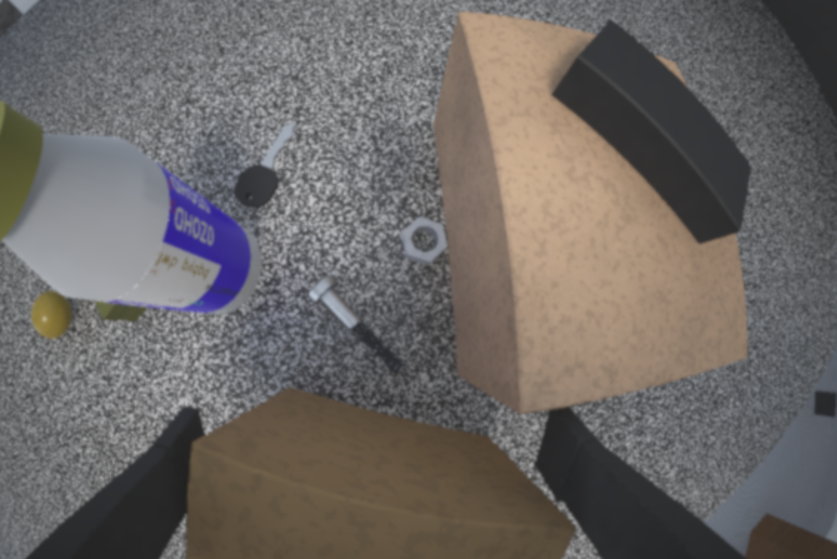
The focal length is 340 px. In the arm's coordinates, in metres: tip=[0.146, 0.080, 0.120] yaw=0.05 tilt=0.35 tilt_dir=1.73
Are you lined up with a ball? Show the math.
Ball: at (51, 315)
Going straight down, the gripper lands at: (379, 403)
Error right in the image ≈ -0.203 m
Error up in the image ≈ 0.040 m
Image right, in the arm's axes = (cos(yaw), sin(yaw)) = (cos(0.05), sin(0.05)) = (0.999, 0.050)
Image up, in the arm's axes = (-sin(yaw), cos(yaw)) = (-0.050, 0.999)
Move = error right × image right + error up × image up = -0.203 × (0.999, 0.050) + 0.040 × (-0.050, 0.999) = (-0.205, 0.030) m
New position = tip + move = (0.146, 0.080) + (-0.205, 0.030) = (-0.059, 0.110) m
Distance to move = √((-0.205)² + 0.030²) = 0.207 m
Lined up (within 0.02 m)? 0.207 ≥ 0.02, so no
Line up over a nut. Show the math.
Nut: at (430, 230)
Going straight down, the gripper lands at: (379, 403)
Error right in the image ≈ 0.025 m
Error up in the image ≈ 0.083 m
Image right, in the arm's axes = (cos(yaw), sin(yaw)) = (cos(0.05), sin(0.05)) = (0.999, 0.050)
Image up, in the arm's axes = (-sin(yaw), cos(yaw)) = (-0.050, 0.999)
Move = error right × image right + error up × image up = 0.025 × (0.999, 0.050) + 0.083 × (-0.050, 0.999) = (0.021, 0.084) m
New position = tip + move = (0.146, 0.080) + (0.021, 0.084) = (0.167, 0.164) m
Distance to move = √(0.021² + 0.084²) = 0.087 m
Lined up before the move (within 0.02 m)? 0.087 ≥ 0.02, so no
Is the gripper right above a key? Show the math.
Key: at (262, 175)
Going straight down, the gripper lands at: (379, 403)
Error right in the image ≈ -0.062 m
Error up in the image ≈ 0.116 m
Image right, in the arm's axes = (cos(yaw), sin(yaw)) = (cos(0.05), sin(0.05)) = (0.999, 0.050)
Image up, in the arm's axes = (-sin(yaw), cos(yaw)) = (-0.050, 0.999)
Move = error right × image right + error up × image up = -0.062 × (0.999, 0.050) + 0.116 × (-0.050, 0.999) = (-0.068, 0.113) m
New position = tip + move = (0.146, 0.080) + (-0.068, 0.113) = (0.078, 0.193) m
Distance to move = √((-0.068)² + 0.113²) = 0.132 m
Lined up (within 0.02 m)? 0.132 ≥ 0.02, so no
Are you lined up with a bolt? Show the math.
Bolt: at (353, 321)
Going straight down, the gripper lands at: (379, 403)
Error right in the image ≈ -0.012 m
Error up in the image ≈ 0.040 m
Image right, in the arm's axes = (cos(yaw), sin(yaw)) = (cos(0.05), sin(0.05)) = (0.999, 0.050)
Image up, in the arm's axes = (-sin(yaw), cos(yaw)) = (-0.050, 0.999)
Move = error right × image right + error up × image up = -0.012 × (0.999, 0.050) + 0.040 × (-0.050, 0.999) = (-0.014, 0.039) m
New position = tip + move = (0.146, 0.080) + (-0.014, 0.039) = (0.132, 0.119) m
Distance to move = √((-0.014)² + 0.039²) = 0.041 m
Lined up (within 0.02 m)? 0.041 ≥ 0.02, so no
